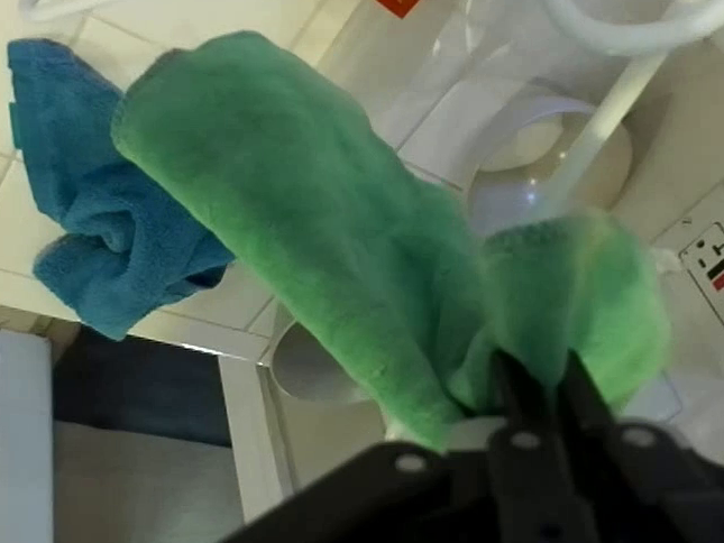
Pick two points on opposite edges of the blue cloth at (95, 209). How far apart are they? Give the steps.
Physical span ~ 16.3 cm
Edges: (12, 86), (161, 306)
Span in the image = sqrt((161 - 12)**2 + (306 - 86)**2) = 266 px
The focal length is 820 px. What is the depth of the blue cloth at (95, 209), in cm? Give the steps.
Depth = focal length * physical span / span in the image = 820 * 16.3 / 266 = 50.2 cm
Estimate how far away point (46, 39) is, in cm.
47.5
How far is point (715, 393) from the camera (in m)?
0.54
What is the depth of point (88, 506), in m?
2.79
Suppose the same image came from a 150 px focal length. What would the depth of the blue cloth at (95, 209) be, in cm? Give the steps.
Depth = focal length * physical span / span in the image = 150 * 16.3 / 266 = 9.2 cm
